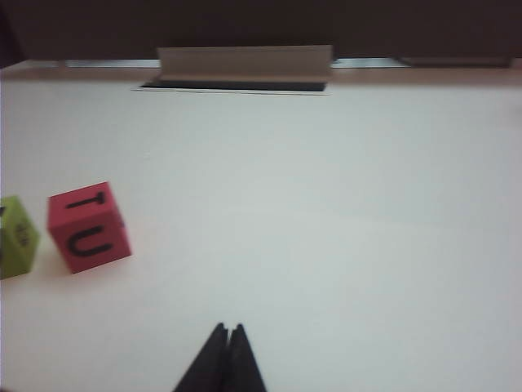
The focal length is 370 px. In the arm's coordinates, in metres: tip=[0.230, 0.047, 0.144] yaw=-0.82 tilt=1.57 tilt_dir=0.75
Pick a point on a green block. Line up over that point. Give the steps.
Green block: at (20, 237)
Going straight down, the gripper lands: below the image
Gap right in the image ≈ -0.211 m
Gap up in the image ≈ 0.184 m
Image right, in the arm's axes = (cos(yaw), sin(yaw)) = (cos(-0.82), sin(-0.82)) = (0.682, -0.731)
Image up, in the arm's axes = (-sin(yaw), cos(yaw)) = (0.731, 0.682)
Move = gap right * image right + gap up * image up = -0.211 * (0.682, -0.731) + 0.184 * (0.731, 0.682) = (-0.009, 0.280) m
New position = tip + move = (0.230, 0.047) + (-0.009, 0.280) = (0.221, 0.327) m
Length of the move = sqrt((-0.009)^2 + 0.280^2) = 0.280 m
Lined up to begin with (within 0.02 m)? 0.280 >= 0.02, so no
